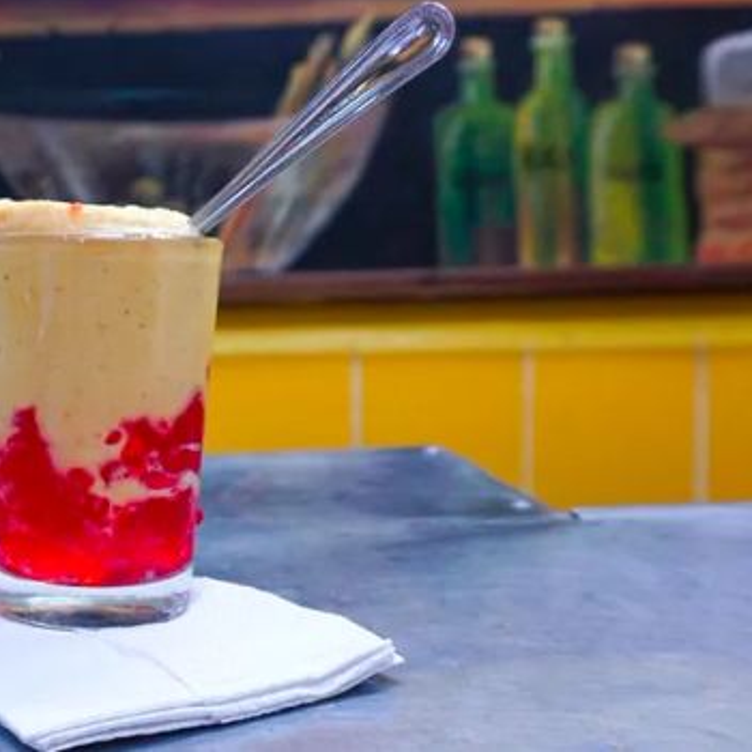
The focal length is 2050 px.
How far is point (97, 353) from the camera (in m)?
0.611
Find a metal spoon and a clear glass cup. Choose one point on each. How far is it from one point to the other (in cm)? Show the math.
Metal spoon: pixel (340, 104), depth ≈ 62.6 cm
Clear glass cup: pixel (91, 420), depth ≈ 61.4 cm
Difference across the image ≈ 12.2 cm
Depth difference = 62.6 - 61.4 = 1.2 cm
Total distance = sqrt(difference across the image^2 + depth difference^2) = sqrt(12.2^2 + 1.2^2) = 12.3 cm
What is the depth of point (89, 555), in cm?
61.6
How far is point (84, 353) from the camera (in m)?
0.611
